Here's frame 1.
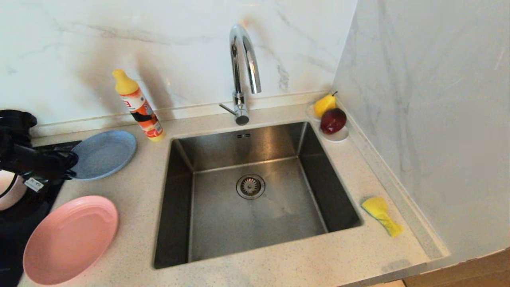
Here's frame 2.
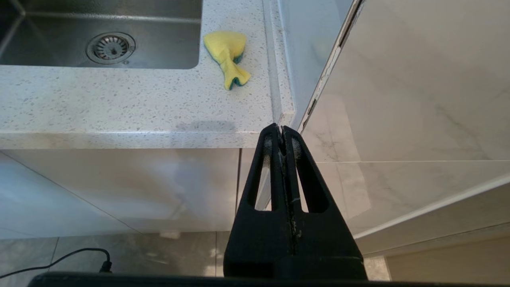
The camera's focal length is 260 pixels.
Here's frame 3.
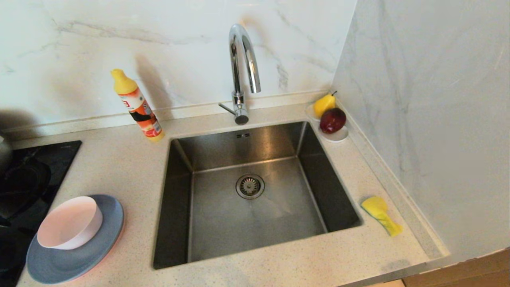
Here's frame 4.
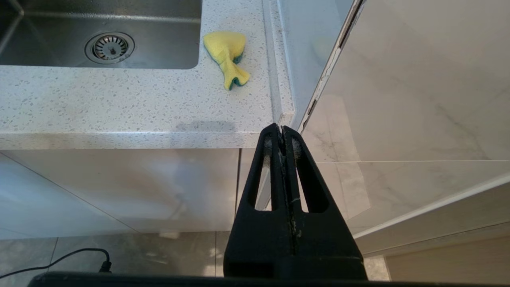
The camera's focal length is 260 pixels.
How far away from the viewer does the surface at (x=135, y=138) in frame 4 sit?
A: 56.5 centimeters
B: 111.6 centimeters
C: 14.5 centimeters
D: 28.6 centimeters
D
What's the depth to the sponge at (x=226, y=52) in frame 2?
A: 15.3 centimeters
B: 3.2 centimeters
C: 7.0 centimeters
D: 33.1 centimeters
D
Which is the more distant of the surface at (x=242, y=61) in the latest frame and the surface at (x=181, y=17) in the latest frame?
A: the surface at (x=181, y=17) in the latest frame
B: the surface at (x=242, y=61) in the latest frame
A
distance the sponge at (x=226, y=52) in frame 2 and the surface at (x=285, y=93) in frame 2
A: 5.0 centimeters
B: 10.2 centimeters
B
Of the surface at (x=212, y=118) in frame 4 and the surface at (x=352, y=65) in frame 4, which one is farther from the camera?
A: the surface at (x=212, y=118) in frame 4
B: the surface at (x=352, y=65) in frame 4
A
